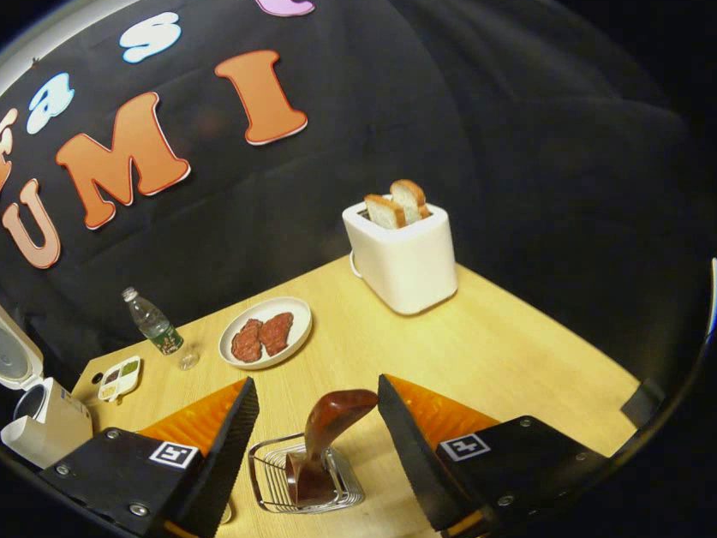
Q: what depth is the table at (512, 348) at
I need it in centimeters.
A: 30.5 centimeters
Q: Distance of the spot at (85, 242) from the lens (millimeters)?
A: 482 millimeters
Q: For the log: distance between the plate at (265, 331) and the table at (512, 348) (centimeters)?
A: 42.7 centimeters
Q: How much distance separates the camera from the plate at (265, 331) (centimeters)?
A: 49.3 centimeters
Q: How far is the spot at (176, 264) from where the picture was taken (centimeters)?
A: 61.9 centimeters
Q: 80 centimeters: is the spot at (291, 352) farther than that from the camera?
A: Nope
